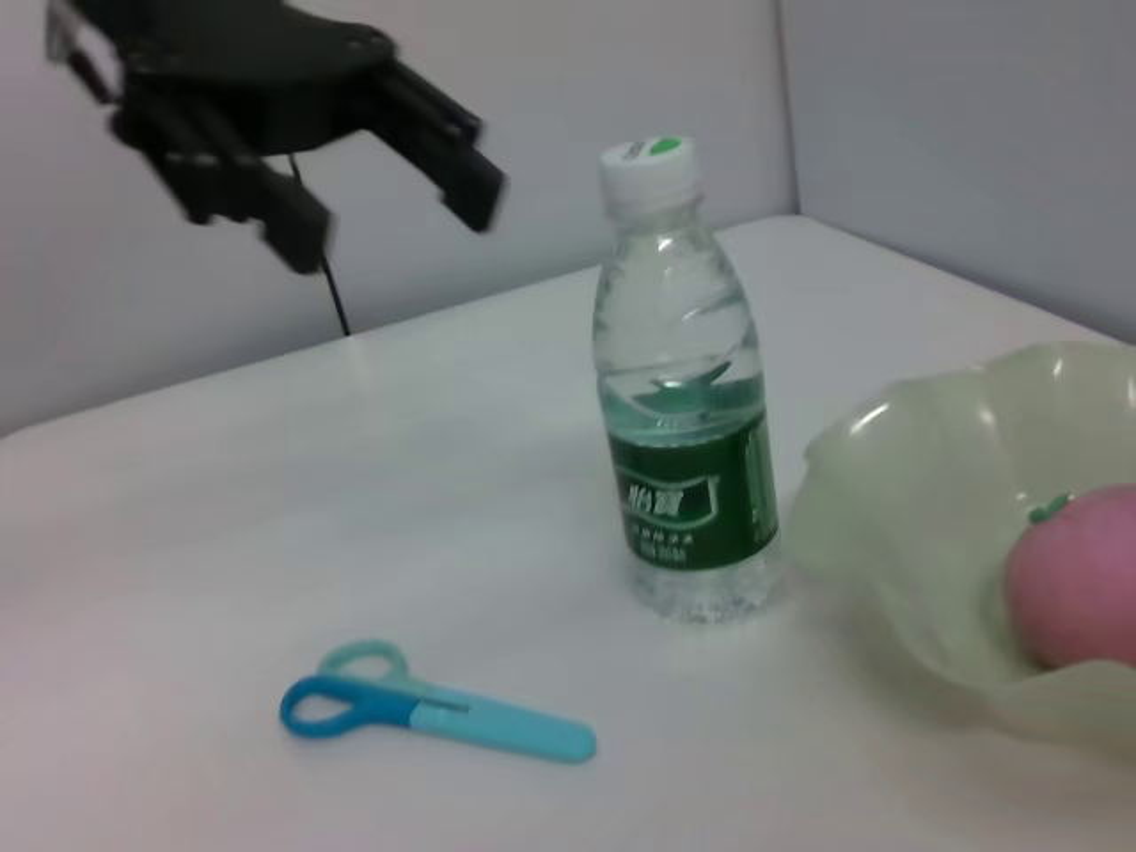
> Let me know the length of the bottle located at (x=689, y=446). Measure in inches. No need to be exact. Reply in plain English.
Judging from the image, the bottle located at (x=689, y=446) is about 7 in long.
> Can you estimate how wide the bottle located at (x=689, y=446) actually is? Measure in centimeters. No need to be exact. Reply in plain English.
To fit around the bottle located at (x=689, y=446), the fingers should spread 6 cm.
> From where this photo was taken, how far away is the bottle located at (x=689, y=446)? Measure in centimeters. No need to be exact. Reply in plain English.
In camera coordinates, the bottle located at (x=689, y=446) has a depth of 37 cm.
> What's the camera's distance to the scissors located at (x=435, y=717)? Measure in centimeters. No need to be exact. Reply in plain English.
The estimated depth of the scissors located at (x=435, y=717) from the camera is 38 cm.
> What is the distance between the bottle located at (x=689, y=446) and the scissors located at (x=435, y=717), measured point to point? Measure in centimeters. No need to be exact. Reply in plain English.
The scissors located at (x=435, y=717) lies at a distance from the bottle located at (x=689, y=446) of about 13 cm.
